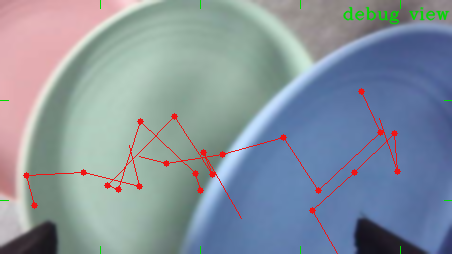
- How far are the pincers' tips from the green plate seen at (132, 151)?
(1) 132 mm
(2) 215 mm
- 1
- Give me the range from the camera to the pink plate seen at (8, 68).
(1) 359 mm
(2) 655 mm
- 1
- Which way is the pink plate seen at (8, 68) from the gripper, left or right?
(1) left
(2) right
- 1
